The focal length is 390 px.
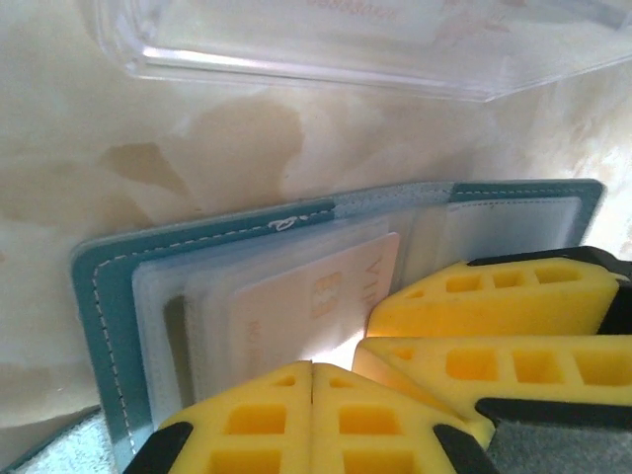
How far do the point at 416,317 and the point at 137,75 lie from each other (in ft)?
0.287

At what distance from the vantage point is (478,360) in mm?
84

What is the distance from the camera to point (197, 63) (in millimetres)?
69

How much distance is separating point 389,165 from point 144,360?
0.076 meters

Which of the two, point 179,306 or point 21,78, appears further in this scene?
point 179,306

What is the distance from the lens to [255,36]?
72 mm

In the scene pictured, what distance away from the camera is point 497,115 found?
123mm

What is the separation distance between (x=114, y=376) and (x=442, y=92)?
10.6 centimetres

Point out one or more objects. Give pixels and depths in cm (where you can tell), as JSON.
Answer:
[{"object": "clear plastic tray", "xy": [346, 49]}, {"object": "pale credit card", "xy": [316, 296], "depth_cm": 9.5}]

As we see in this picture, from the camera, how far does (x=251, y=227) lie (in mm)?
84

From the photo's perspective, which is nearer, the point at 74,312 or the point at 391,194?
the point at 74,312

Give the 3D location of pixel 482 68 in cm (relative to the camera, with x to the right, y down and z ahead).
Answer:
(5.0, -4.9, 11.0)

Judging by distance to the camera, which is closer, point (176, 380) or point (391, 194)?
point (176, 380)

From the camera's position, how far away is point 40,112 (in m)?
0.059

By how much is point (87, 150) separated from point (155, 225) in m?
0.018

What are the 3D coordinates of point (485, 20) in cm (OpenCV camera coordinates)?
(4.7, -5.9, 10.3)

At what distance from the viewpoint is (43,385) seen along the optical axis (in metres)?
0.076

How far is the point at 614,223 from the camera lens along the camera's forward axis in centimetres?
22.9
